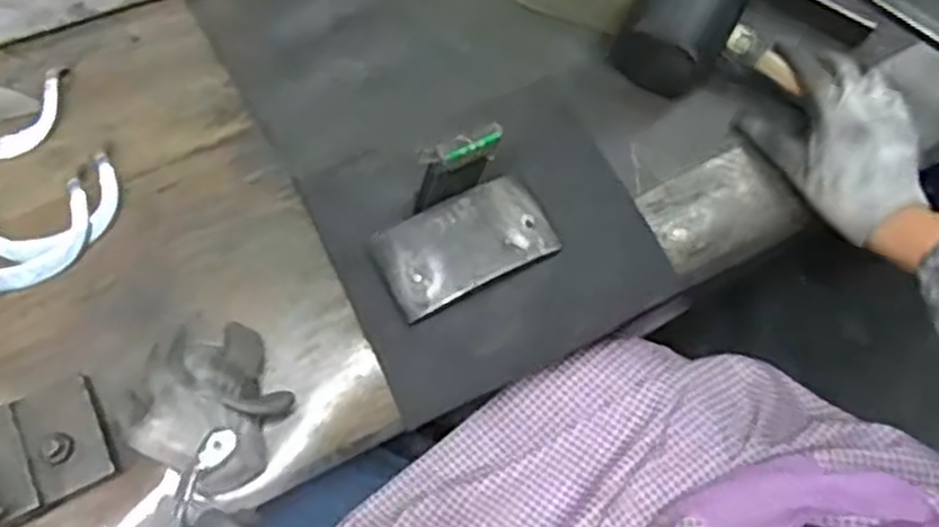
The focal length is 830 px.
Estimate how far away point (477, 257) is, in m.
0.531
